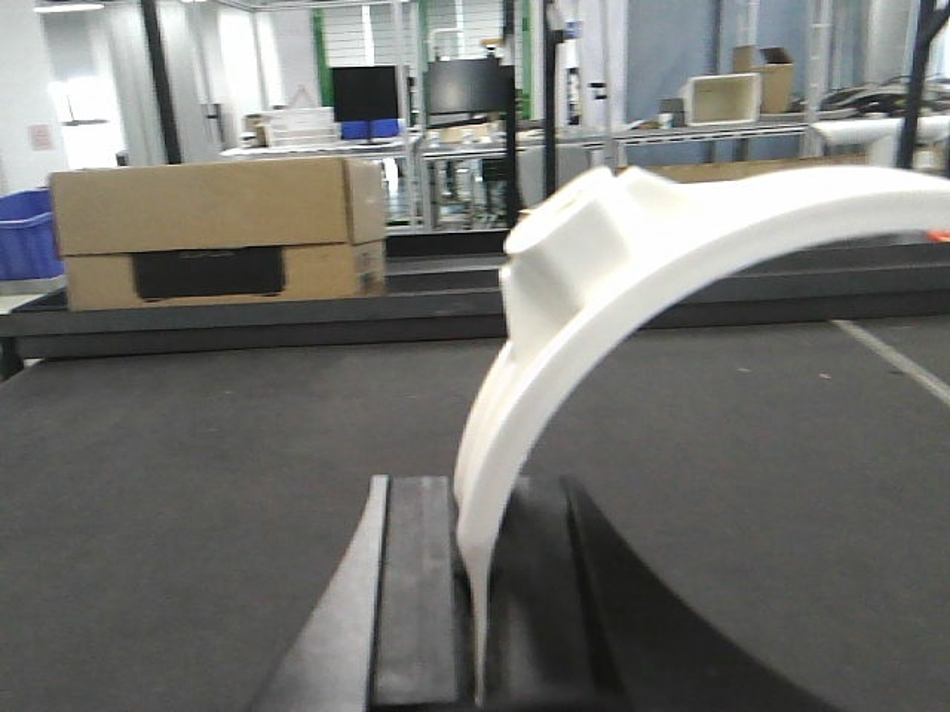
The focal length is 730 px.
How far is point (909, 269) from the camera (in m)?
1.095
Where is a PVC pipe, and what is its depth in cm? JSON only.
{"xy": [624, 297], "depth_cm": 8.3}
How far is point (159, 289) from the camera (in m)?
1.179
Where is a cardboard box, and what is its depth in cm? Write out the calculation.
Position in the image: (224, 229)
Edge pixels: (215, 162), (224, 304)
Apparent span = sqrt((224 - 215)^2 + (304 - 162)^2) = 142 px
Real span ≈ 22.1 cm
Depth = focal length * real span / apparent span = 730 * 22.1 / 142 = 113.6 cm
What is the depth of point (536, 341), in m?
0.092
